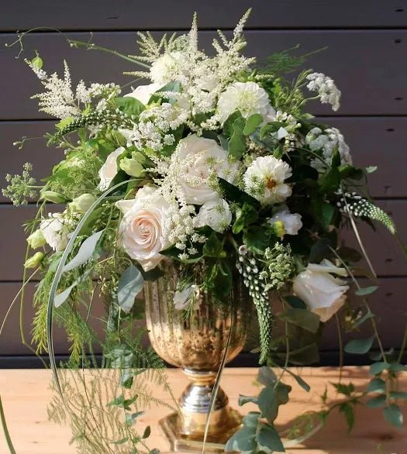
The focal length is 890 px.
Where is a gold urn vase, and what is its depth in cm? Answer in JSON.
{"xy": [197, 356], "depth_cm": 111.6}
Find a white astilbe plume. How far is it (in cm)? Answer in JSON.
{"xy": [56, 94], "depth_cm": 109.1}
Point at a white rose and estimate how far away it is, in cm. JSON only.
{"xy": [145, 227], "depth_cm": 102.0}
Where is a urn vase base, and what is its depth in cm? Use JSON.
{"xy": [196, 439], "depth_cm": 114.5}
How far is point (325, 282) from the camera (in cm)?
101.7
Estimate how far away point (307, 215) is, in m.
1.09
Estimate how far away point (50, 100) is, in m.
1.10
